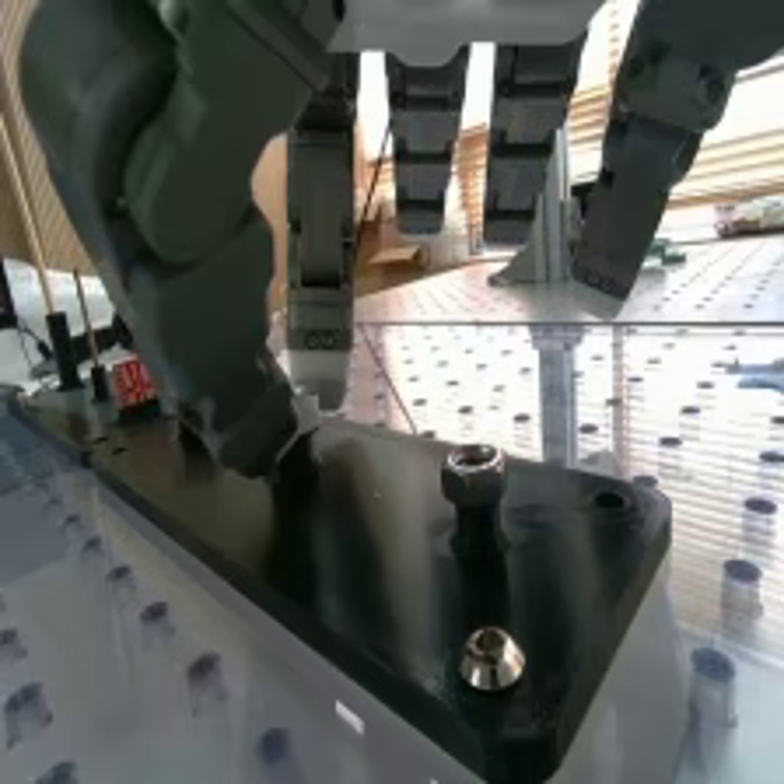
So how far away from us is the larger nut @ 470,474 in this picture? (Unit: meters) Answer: It's roughly 0.094 meters from the lens.
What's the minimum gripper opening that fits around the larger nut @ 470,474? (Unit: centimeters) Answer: I'd estimate 1.2 centimeters.
